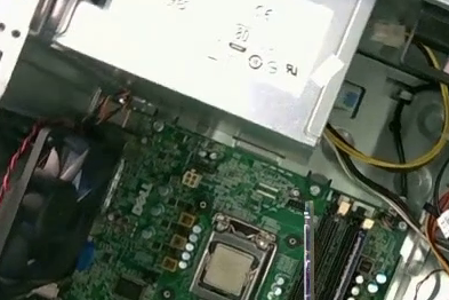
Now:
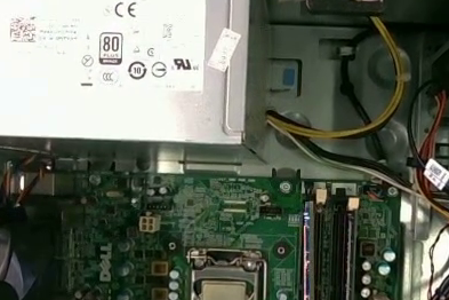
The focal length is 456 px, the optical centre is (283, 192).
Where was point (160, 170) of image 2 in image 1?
[215, 137]
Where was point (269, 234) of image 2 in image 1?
[287, 224]
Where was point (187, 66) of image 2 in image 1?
[294, 73]
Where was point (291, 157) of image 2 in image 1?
[328, 167]
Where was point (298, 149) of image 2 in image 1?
[337, 162]
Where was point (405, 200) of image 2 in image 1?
[409, 237]
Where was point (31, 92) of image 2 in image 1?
[167, 48]
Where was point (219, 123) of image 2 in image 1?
[303, 124]
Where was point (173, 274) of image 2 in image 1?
[195, 228]
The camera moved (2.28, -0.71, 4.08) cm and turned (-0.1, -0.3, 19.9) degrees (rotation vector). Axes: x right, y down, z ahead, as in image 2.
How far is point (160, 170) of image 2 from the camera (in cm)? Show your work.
Match in image 1: (215, 137)
Lens distortion: small
With the camera's turn undone = (215, 137) rotated by (0.1, 0.3, -19.9) degrees = (203, 162)
Shift in x = 203 − 160 = 43 px
Pixels from centre = 203 − 283 = -80 px
Depth = (focal length × move right − pixels from centre × move ahead) ÷ shift = (456 × 2.28 − (-80) × 4.08) ÷ 43 = (1039.68 − (-326.4)) ÷ 43 = 1366.08 ÷ 43 = 31.8 cm
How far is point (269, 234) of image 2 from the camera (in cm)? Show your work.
Match in image 1: (287, 224)
Lens distortion: small
With the camera's turn undone = (287, 224) rotated by (0.1, 0.3, -19.9) degrees = (300, 220)
Shift in x = 300 − 269 = 31 px
Pixels from centre = 300 − 283 = 17 px
Depth = (focal length × move right − pixels from centre × move ahead) ÷ shift = (456 × 2.28 − 17 × 4.08) ÷ 31 = (1039.68 − 69.36) ÷ 31 = 970.32 ÷ 31 = 31.3 cm
